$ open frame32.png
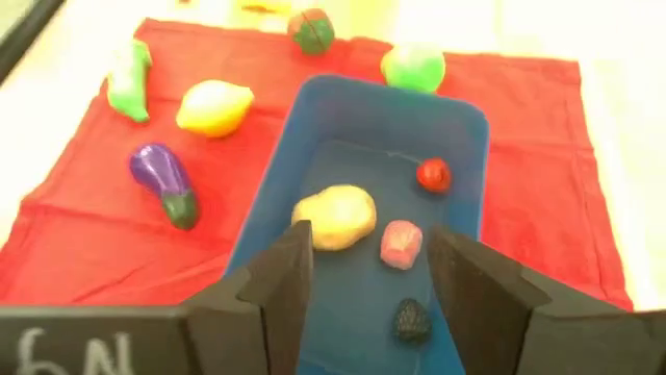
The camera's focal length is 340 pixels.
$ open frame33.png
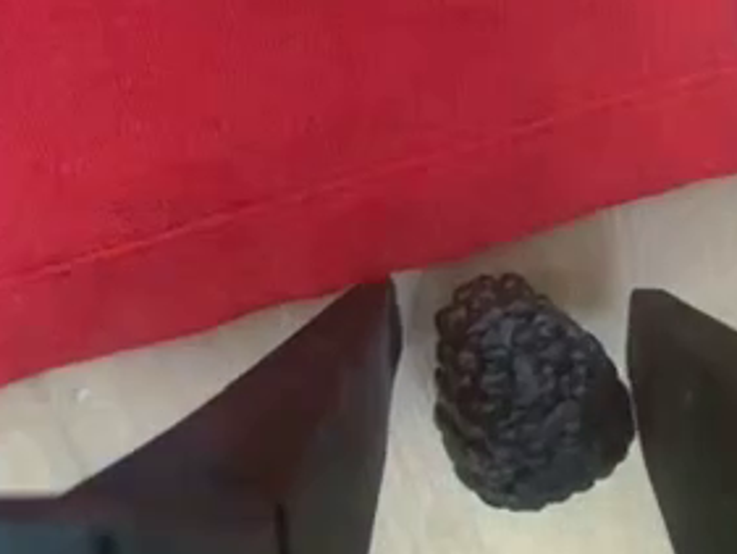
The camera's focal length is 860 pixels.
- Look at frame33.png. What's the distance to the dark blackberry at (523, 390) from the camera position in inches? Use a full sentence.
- From the look of it, the dark blackberry at (523, 390) is 3.8 inches from the camera.
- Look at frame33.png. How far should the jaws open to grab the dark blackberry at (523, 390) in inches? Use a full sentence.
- The breadth of the dark blackberry at (523, 390) is about 0.8 inches.
